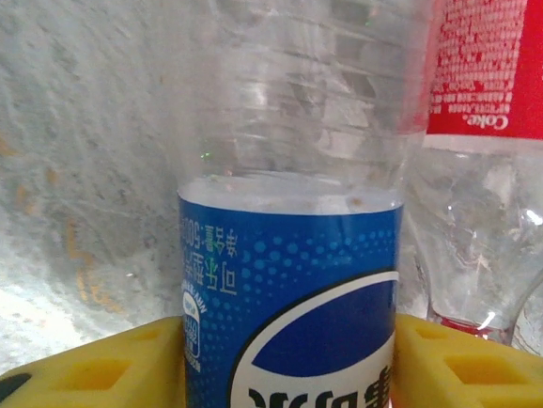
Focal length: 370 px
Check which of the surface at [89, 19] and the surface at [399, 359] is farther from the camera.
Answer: The surface at [89, 19].
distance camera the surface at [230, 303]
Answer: 71 millimetres.
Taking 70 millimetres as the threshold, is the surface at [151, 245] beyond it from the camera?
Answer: Yes.
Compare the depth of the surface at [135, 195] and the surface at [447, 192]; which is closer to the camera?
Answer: The surface at [135, 195].
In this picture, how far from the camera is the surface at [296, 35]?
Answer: 120 millimetres.
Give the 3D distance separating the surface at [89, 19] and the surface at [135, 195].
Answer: 50 millimetres.
